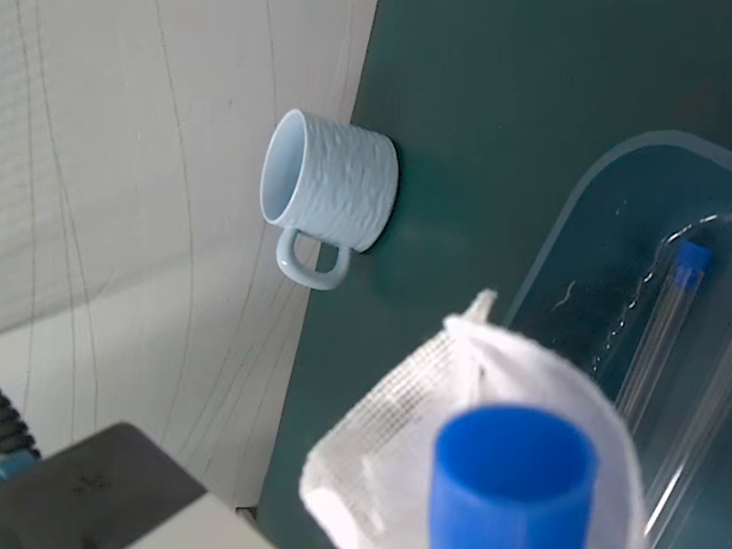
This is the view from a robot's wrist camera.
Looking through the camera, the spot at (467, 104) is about 494 mm away.
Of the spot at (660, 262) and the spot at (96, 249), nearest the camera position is the spot at (660, 262).
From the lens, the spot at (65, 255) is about 613 mm away.
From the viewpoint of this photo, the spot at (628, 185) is 287 mm away.
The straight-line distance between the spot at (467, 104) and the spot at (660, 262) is 227 mm.
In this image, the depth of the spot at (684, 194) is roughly 290 mm.
